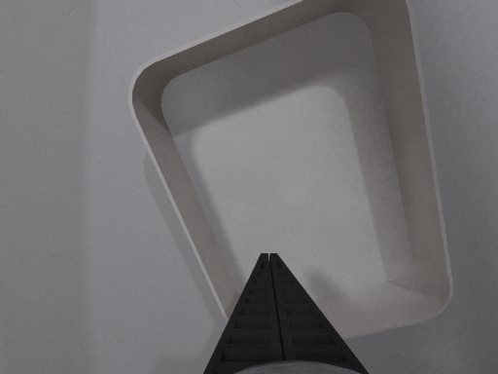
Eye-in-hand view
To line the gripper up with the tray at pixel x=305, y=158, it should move 35 mm right and 55 mm up.
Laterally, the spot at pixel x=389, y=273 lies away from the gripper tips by 121 mm right.
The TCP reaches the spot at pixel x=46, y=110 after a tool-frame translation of 183 mm left, 94 mm up and 82 mm forward.
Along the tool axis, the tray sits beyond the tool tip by 74 mm.
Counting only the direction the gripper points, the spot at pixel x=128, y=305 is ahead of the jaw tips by 91 mm.
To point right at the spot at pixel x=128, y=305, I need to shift 140 mm left and 104 mm down.
